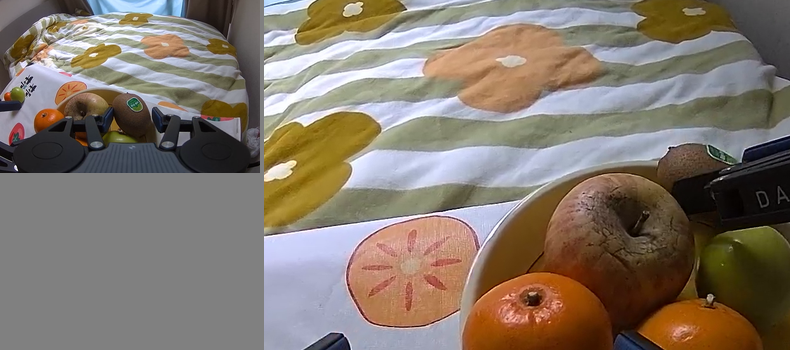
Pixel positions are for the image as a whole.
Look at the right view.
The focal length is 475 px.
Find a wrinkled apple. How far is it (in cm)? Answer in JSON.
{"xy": [618, 239], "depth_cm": 19.2}
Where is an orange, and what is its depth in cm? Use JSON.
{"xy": [535, 341], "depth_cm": 16.3}
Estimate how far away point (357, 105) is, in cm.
71.3
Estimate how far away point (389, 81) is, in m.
0.749
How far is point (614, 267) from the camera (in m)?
0.189
